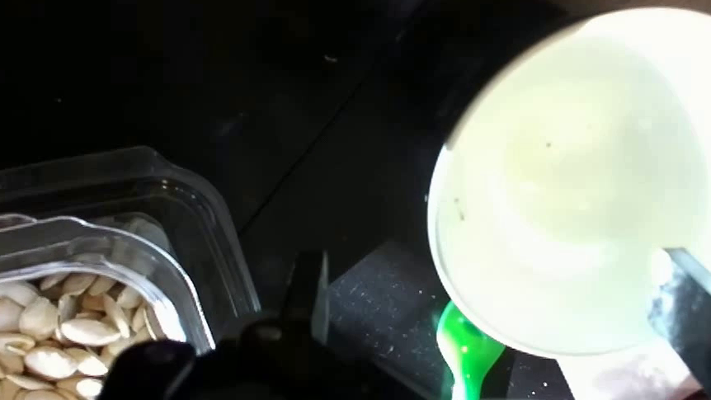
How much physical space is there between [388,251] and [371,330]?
41 mm

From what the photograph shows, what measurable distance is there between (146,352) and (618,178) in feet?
0.57

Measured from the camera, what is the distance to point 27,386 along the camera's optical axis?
21.5 cm

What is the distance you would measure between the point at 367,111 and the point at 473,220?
57 mm

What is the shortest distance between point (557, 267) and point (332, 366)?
0.466 feet

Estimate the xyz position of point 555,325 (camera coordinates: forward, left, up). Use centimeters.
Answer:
(19.8, -6.6, -4.2)

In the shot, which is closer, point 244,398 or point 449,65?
point 244,398

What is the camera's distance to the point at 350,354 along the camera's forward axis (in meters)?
0.28

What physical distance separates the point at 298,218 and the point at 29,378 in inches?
4.32

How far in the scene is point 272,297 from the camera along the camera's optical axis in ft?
0.85

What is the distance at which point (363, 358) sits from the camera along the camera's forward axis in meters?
0.28

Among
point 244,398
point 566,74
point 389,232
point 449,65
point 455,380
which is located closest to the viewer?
point 244,398

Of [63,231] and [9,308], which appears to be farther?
[9,308]

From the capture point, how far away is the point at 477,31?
21.7 cm

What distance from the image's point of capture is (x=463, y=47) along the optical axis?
219 mm

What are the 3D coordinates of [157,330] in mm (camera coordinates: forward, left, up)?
(208, 67, -44)

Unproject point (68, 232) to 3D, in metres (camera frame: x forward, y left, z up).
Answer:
(0.167, 0.077, -0.009)

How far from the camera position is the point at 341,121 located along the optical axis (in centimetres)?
22.9

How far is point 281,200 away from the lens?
241 millimetres

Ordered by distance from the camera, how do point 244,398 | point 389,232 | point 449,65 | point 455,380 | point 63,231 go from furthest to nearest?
point 455,380, point 389,232, point 449,65, point 63,231, point 244,398

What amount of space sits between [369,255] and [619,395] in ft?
0.50

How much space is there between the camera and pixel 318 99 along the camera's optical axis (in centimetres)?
22.4

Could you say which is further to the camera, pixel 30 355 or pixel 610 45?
pixel 30 355
